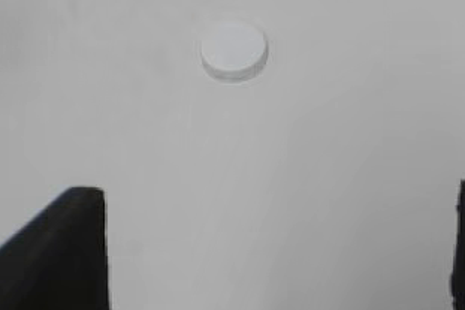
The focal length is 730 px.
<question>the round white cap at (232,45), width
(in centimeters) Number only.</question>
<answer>3.9</answer>
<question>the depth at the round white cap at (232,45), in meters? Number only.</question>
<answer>0.434</answer>
